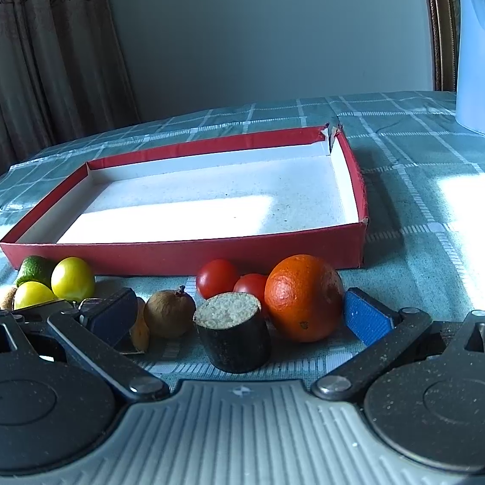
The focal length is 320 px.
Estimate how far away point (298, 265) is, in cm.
15.0
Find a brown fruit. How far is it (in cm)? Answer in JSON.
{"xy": [169, 313], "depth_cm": 16.5}
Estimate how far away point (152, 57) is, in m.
1.20
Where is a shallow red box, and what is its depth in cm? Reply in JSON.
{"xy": [180, 258], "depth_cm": 20.8}
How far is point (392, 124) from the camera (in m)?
0.41
